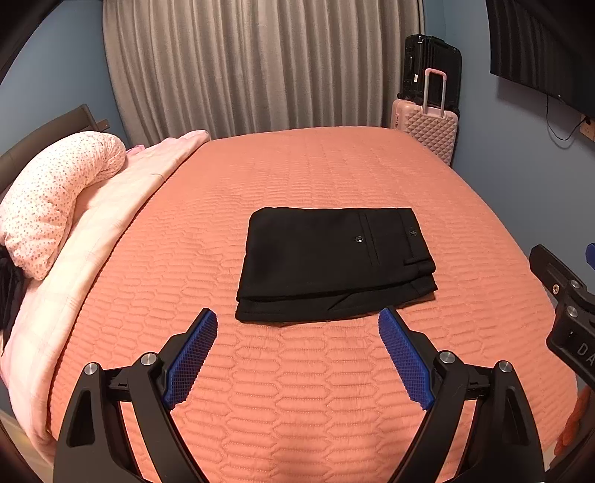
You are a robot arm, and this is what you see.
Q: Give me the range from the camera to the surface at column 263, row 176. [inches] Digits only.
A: 27.4
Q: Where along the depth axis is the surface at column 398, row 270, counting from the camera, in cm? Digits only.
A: 34.4
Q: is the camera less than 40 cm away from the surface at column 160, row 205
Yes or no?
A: No.
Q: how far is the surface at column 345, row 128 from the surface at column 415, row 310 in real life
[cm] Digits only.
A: 103.7
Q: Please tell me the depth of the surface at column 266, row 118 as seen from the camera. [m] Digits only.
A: 1.371
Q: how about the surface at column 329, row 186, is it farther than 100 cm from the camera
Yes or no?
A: No.
